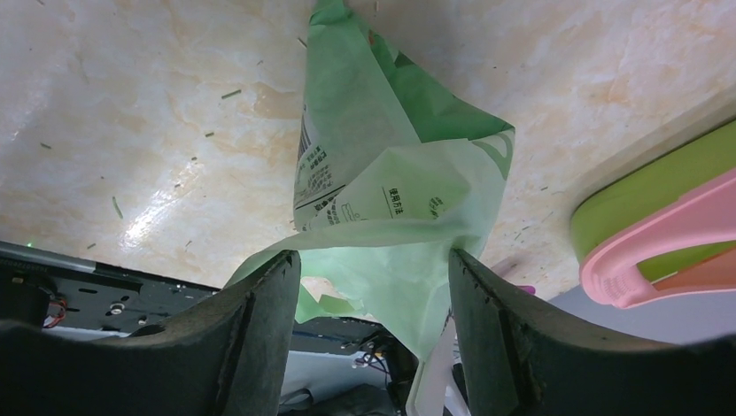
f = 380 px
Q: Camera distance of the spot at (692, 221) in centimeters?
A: 40.9 centimetres
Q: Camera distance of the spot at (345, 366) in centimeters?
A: 79.8 centimetres
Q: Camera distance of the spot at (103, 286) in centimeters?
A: 37.9 centimetres
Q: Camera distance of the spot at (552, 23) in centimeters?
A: 28.5 centimetres
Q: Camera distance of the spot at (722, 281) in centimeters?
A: 55.9 centimetres
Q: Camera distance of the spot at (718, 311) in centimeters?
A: 70.5 centimetres
